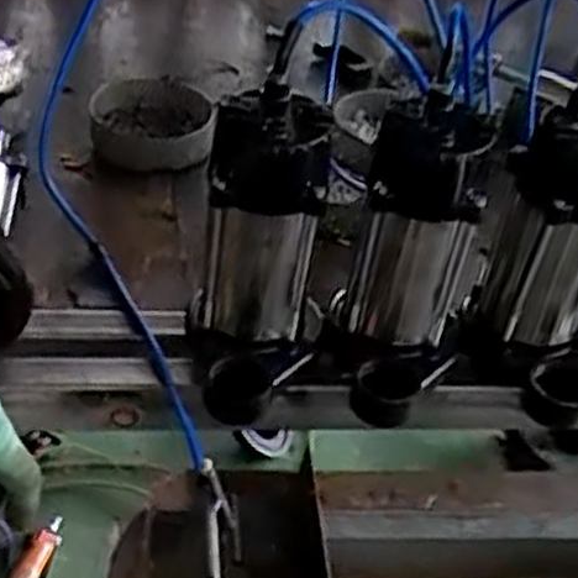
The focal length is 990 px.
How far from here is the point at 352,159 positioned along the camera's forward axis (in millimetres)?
1105

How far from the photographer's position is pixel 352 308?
33.10 inches

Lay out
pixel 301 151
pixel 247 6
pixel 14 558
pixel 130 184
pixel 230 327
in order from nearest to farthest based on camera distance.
pixel 301 151
pixel 230 327
pixel 130 184
pixel 247 6
pixel 14 558

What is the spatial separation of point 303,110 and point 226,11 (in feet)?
2.175

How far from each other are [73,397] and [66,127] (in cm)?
37.5

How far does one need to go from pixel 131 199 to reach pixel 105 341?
0.215 metres

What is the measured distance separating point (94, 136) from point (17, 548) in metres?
0.737

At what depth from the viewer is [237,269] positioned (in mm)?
806

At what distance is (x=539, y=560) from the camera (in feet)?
2.679

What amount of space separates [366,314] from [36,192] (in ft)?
1.159

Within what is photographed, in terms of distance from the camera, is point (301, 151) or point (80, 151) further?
point (80, 151)

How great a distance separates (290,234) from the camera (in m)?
0.746

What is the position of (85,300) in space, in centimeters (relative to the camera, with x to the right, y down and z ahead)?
(-18.6, 1.1, 90.7)

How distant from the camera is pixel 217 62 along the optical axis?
1263 mm

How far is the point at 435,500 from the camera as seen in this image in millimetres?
767

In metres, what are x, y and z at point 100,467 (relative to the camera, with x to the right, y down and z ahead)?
(-0.326, 0.309, 1.703)

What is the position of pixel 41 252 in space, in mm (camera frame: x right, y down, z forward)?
(-236, -35, 943)

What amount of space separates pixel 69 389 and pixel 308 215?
0.840 ft

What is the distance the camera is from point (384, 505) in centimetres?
76.1

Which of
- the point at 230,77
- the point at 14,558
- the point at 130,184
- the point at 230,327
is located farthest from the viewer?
the point at 14,558

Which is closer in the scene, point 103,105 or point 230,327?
point 230,327

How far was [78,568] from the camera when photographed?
62.18 inches

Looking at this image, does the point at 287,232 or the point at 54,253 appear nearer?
the point at 287,232
